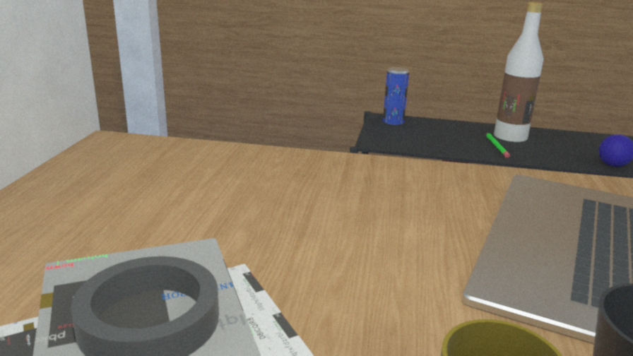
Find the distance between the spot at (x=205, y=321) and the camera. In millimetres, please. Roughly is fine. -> 385 millimeters
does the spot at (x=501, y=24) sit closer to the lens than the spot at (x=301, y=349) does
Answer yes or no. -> No
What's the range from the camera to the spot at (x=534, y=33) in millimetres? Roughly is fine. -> 1198 millimeters
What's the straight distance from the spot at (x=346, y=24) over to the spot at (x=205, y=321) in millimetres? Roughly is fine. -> 2150 millimeters
